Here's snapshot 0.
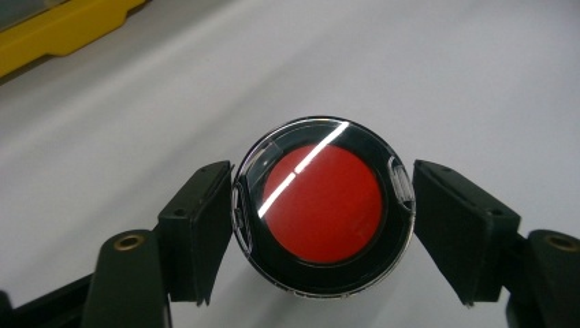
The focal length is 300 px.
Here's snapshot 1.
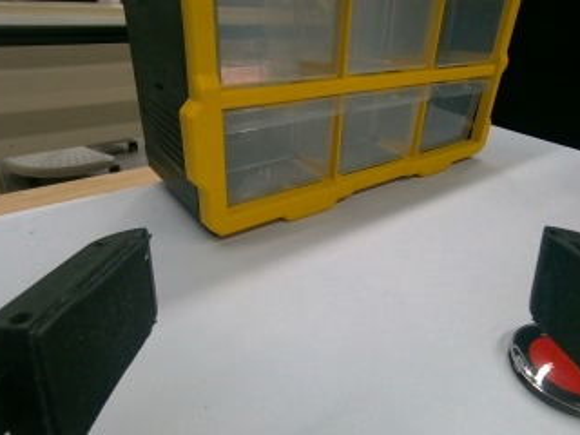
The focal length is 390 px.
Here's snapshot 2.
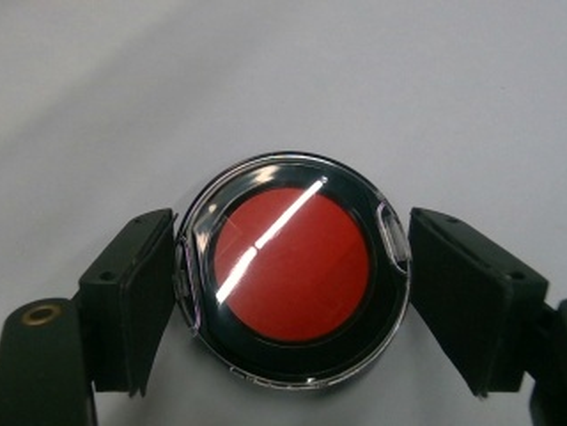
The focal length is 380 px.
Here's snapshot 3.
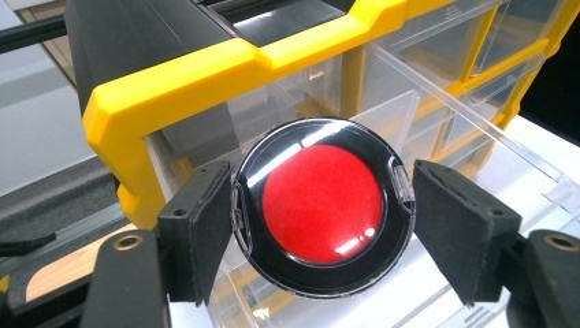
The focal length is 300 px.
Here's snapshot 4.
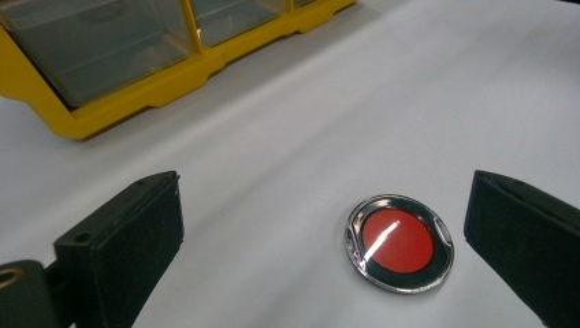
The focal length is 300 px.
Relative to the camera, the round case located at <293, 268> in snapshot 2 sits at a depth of 0.085 m.
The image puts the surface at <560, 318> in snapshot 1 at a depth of 0.081 m.
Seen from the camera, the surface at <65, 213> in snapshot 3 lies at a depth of 1.257 m.
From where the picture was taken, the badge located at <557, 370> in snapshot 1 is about 0.215 m away.
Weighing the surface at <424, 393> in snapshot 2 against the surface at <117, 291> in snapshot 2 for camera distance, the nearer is the surface at <117, 291> in snapshot 2.
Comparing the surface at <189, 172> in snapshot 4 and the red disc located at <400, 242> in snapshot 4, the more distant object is the surface at <189, 172> in snapshot 4.
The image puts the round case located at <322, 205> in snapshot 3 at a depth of 0.082 m.
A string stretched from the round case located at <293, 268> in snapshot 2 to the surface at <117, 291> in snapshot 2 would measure 0.038 m.
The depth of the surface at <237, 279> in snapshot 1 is 0.285 m.
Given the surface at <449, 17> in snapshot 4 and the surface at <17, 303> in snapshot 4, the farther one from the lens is the surface at <449, 17> in snapshot 4.
